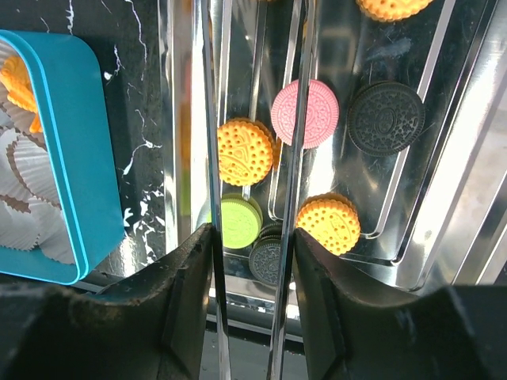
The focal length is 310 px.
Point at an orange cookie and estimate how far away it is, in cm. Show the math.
Pixel: (245, 148)
Opposite edges: (245, 121), (245, 185)
Size in the image = 185 - 121 = 64 px
True size ≈ 4.7 cm
Depth = focal length * true size / size in the image = 310 * 4.7 / 64 = 22.8 cm
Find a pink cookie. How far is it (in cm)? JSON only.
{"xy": [322, 112], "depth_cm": 20.3}
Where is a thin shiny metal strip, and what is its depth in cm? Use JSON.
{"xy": [217, 237], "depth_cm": 13.5}
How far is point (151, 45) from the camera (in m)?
0.215
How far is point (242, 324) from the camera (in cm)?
32.1
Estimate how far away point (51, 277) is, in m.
0.258
